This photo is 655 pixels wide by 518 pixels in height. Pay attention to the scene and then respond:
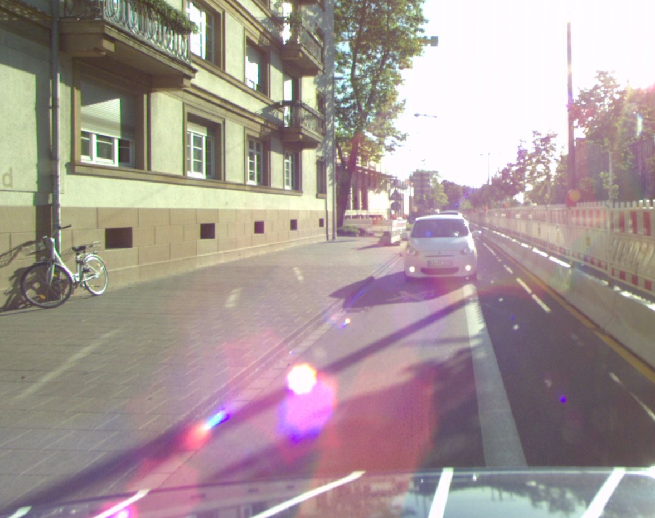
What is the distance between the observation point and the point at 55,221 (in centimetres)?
978

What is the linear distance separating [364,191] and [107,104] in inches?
2656

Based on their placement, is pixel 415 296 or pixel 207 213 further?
pixel 207 213

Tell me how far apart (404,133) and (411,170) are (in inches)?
821

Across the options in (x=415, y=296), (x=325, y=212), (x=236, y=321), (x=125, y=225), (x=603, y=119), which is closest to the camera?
(x=236, y=321)

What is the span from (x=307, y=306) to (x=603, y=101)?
36.8 feet

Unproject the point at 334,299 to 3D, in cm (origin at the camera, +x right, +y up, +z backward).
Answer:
(26, -75, -1003)

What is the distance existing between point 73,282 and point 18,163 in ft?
7.01

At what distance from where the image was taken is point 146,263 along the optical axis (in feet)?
40.2

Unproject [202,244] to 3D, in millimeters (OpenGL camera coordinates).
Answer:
(-3110, 446, -14826)

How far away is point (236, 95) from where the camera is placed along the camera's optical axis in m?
16.2

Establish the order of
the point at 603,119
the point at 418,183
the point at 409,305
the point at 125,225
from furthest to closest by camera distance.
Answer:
1. the point at 418,183
2. the point at 603,119
3. the point at 125,225
4. the point at 409,305

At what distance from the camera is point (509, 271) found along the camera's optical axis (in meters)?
13.4

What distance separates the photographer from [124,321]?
8570 millimetres

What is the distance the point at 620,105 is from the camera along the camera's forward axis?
14.0 meters

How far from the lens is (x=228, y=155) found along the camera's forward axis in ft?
52.0

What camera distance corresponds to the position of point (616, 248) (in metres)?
5.45

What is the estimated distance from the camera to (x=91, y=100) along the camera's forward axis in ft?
35.4

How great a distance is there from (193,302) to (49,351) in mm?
3313

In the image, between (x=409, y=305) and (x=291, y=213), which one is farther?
(x=291, y=213)

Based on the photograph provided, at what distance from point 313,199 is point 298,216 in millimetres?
2360

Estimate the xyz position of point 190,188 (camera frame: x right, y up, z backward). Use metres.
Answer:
(-3.20, 1.81, -13.80)

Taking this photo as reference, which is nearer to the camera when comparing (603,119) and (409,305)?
(409,305)
